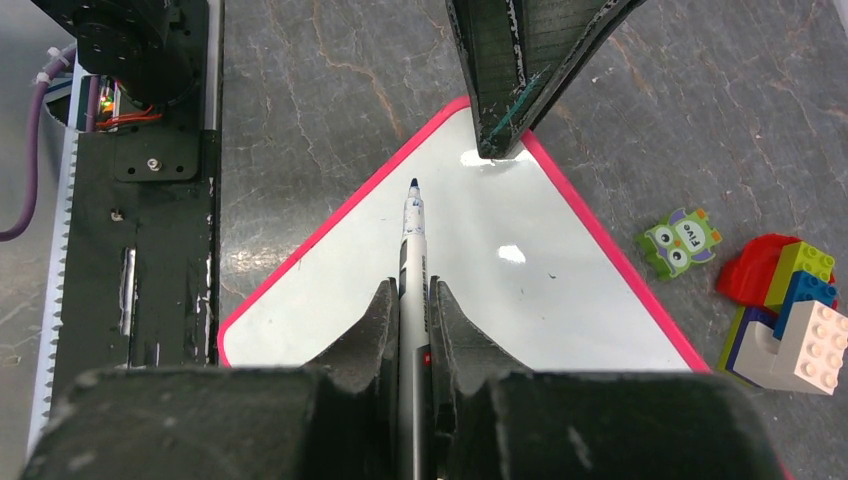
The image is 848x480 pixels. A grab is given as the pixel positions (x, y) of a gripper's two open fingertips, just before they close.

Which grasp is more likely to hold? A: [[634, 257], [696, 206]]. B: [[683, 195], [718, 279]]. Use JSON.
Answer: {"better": "A", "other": "blocked"}

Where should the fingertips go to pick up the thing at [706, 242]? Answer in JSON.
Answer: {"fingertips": [[654, 208], [697, 277]]}

